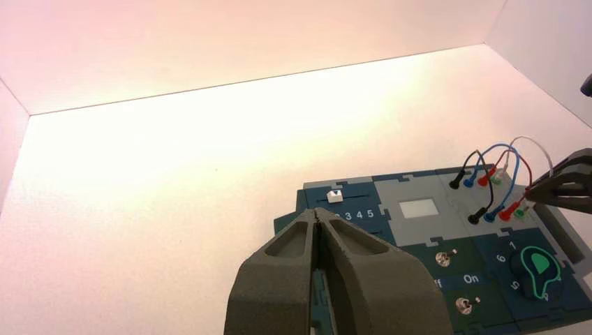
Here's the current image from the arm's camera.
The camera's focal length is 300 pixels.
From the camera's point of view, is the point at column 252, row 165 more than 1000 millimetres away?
No.

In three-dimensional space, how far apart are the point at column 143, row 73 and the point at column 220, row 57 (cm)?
About 15.7 centimetres apart.

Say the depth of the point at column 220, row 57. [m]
About 0.630 metres.

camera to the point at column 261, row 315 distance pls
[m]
0.069 metres, roughly.

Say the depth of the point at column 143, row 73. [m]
About 0.606 metres from the camera.

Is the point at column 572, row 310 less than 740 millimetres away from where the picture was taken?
Yes.

